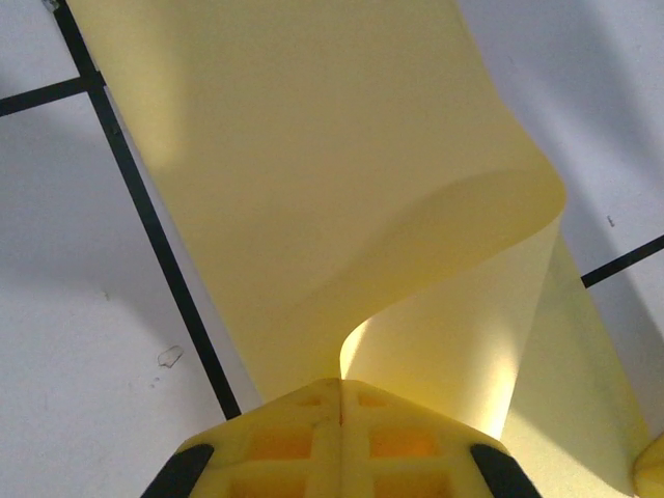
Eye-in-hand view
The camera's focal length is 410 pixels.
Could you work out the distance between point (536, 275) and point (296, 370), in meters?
Close to 0.074 meters.
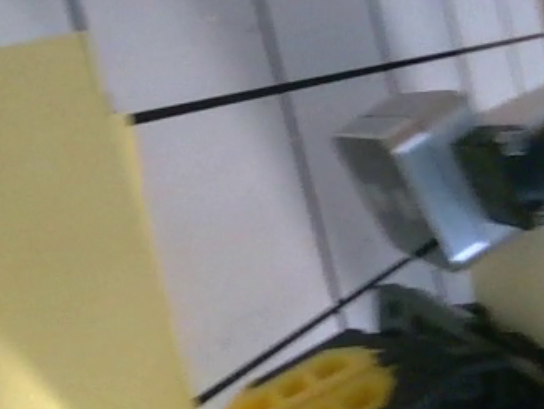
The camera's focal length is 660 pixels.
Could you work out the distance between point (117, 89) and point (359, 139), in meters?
Close to 0.086 meters.
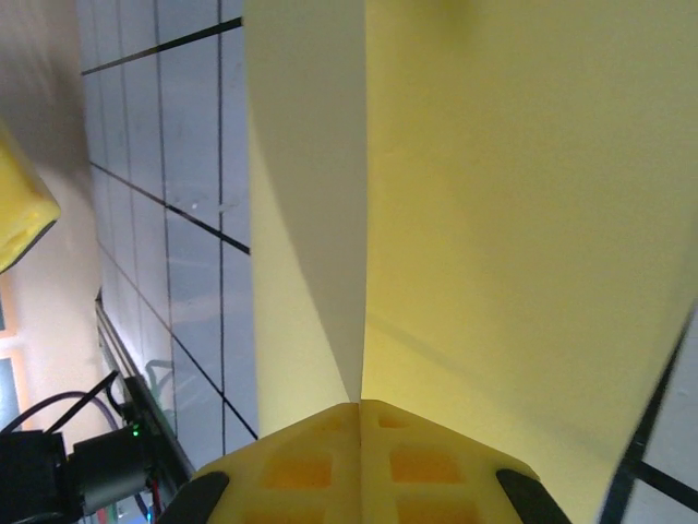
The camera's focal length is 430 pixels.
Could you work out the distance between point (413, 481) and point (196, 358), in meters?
Close to 0.248 meters.
